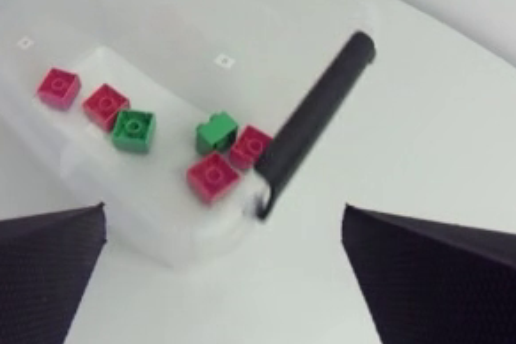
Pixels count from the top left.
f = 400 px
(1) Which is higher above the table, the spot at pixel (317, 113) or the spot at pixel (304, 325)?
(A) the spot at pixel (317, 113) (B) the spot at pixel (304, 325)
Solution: (A) the spot at pixel (317, 113)
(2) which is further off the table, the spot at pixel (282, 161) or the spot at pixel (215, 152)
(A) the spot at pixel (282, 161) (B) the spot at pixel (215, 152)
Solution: (A) the spot at pixel (282, 161)
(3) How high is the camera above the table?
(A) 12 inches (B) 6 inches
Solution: (A) 12 inches
